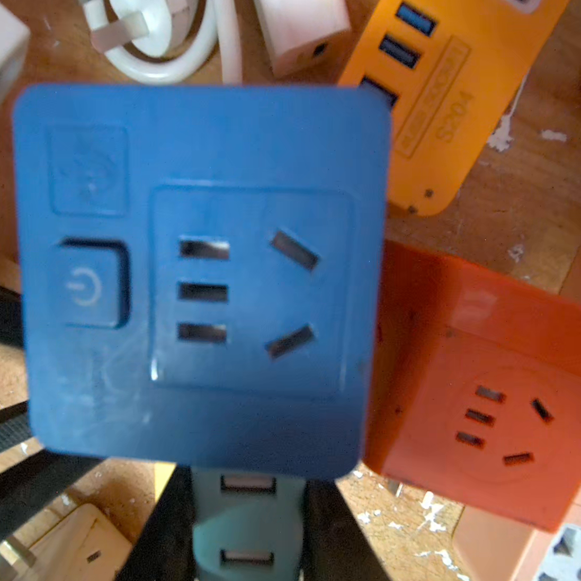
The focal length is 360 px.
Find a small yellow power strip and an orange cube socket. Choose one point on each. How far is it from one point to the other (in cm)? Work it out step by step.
Small yellow power strip: at (462, 22), depth ≈ 10.5 cm
Orange cube socket: at (504, 371), depth ≈ 9.2 cm
Offset in the image plane ≈ 9.3 cm
Depth offset = 10.5 - 9.2 = 1.3 cm
Straight-line distance = sqrt(offset in the image plane^2 + depth offset^2) = sqrt(9.3^2 + 1.3^2) = 9.4 cm
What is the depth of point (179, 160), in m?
0.054
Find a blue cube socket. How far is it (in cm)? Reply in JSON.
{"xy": [201, 203], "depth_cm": 5.5}
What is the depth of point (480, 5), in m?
0.104
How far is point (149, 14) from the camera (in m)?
0.127
